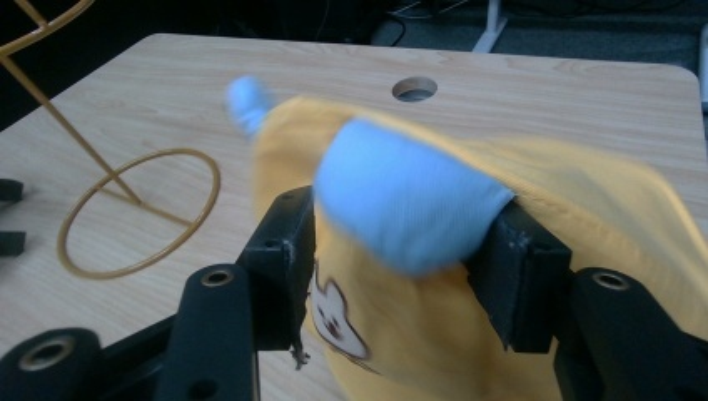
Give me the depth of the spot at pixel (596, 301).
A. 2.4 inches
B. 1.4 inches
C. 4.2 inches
A
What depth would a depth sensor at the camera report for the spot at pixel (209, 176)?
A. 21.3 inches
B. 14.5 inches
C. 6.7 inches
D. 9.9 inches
B
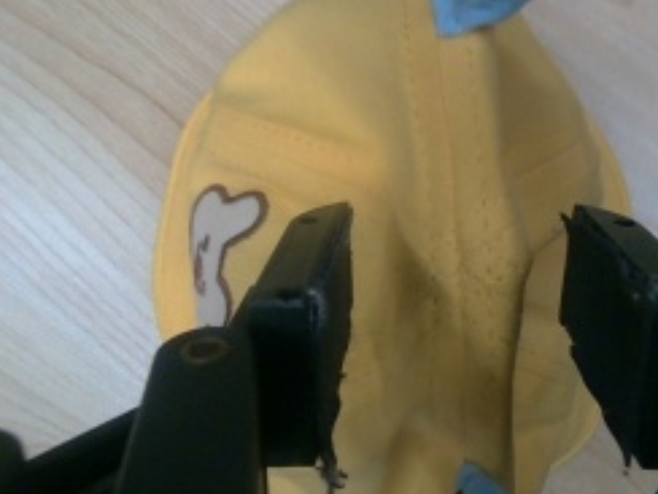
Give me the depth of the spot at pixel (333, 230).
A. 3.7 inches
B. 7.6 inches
A
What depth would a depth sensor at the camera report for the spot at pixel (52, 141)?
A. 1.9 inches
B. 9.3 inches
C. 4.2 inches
B
